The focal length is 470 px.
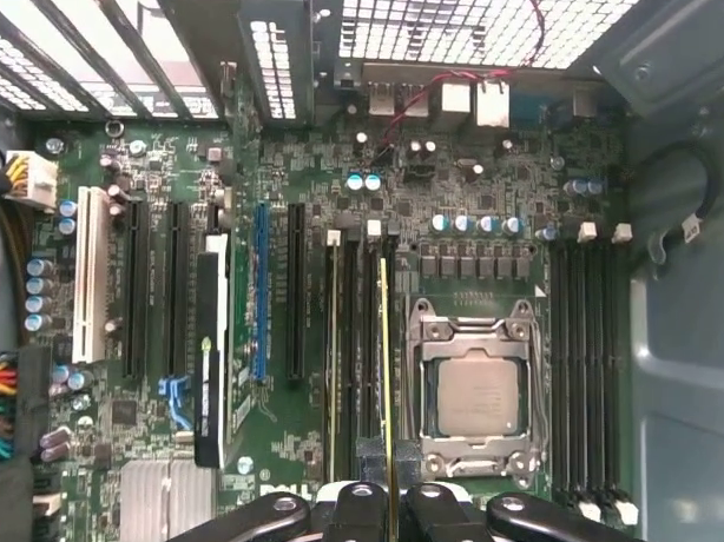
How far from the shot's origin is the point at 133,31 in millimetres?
164

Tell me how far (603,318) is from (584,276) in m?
0.03

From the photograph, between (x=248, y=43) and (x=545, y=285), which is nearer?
(x=248, y=43)

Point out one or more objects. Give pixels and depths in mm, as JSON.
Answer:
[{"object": "wider black card", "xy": [212, 346], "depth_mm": 174}, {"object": "CPU socket", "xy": [476, 394], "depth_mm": 245}]

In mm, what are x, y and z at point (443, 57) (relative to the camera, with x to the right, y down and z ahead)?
(38, -99, 219)

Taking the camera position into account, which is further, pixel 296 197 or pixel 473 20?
pixel 296 197

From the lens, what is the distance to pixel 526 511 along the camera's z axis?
0.10m

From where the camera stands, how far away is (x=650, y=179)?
0.25 metres

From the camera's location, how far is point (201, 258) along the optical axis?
0.18 m

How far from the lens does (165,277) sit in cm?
23.6

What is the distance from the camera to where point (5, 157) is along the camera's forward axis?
0.737ft

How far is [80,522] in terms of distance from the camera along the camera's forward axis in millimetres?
229

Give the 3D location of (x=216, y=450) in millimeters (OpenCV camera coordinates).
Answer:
(-55, 67, 172)

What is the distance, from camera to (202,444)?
6.77 inches

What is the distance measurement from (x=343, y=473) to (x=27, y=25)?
0.760 feet

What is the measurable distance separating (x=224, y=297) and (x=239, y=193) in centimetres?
4.1

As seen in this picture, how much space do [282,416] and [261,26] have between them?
18.0 centimetres

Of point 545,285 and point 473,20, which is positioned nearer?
point 473,20
